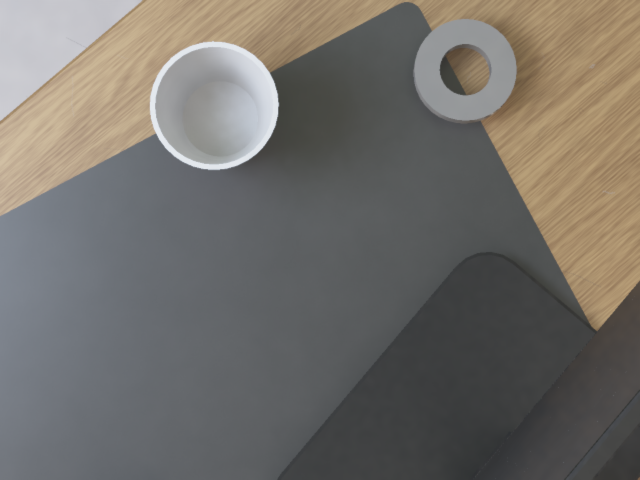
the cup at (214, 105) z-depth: 1.49 meters
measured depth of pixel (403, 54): 1.49 meters
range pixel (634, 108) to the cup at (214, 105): 0.26 meters
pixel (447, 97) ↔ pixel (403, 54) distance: 0.04 meters
